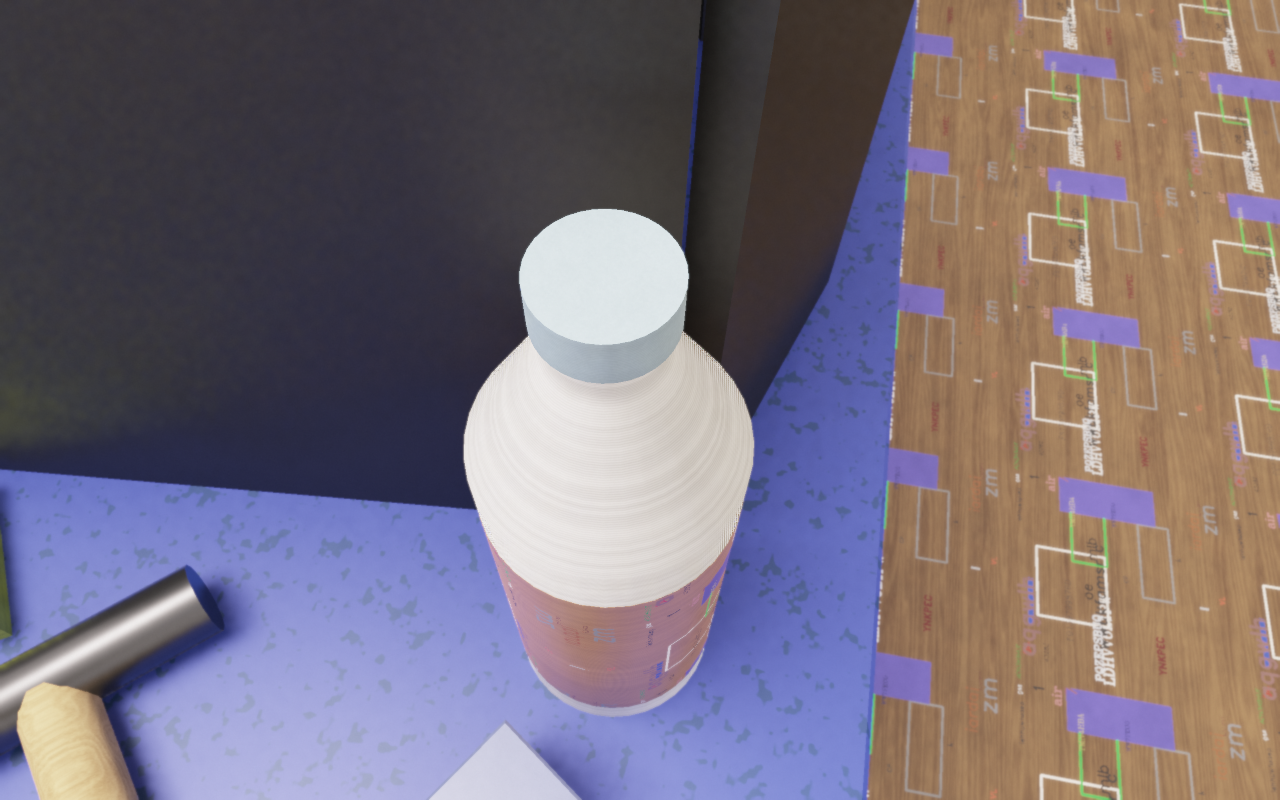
the bottle at 609,466 ↔ the point at 0,455 distance (centimetres) = 29.7
range to the point at 685,640 (centimetres) = 27.8
the bottle at 609,466 camera depth (centimetres) = 19.1
the point at 471,726 depth (from camera) (centimetres) = 33.3
greater camera distance (the point at 845,259, the point at 0,455) = point at 845,259
depth of the point at 227,472 (centimetres) = 36.2
the point at 380,451 depth estimate (centimetres) = 33.4
